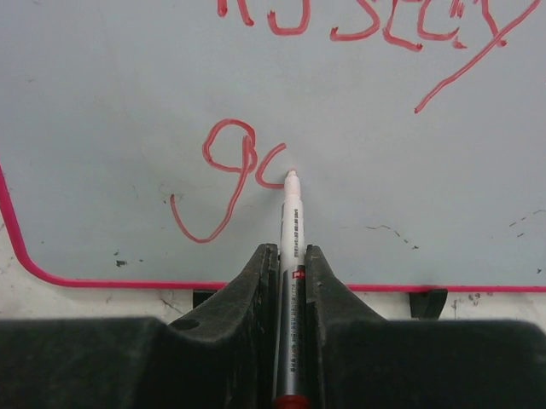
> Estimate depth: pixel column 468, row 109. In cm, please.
about 17.8 cm
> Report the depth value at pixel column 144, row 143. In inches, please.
about 7.1 in
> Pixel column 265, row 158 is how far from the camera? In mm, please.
about 186 mm
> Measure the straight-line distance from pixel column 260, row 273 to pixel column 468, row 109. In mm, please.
about 139 mm
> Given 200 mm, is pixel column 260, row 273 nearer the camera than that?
yes
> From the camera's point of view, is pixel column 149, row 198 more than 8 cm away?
yes
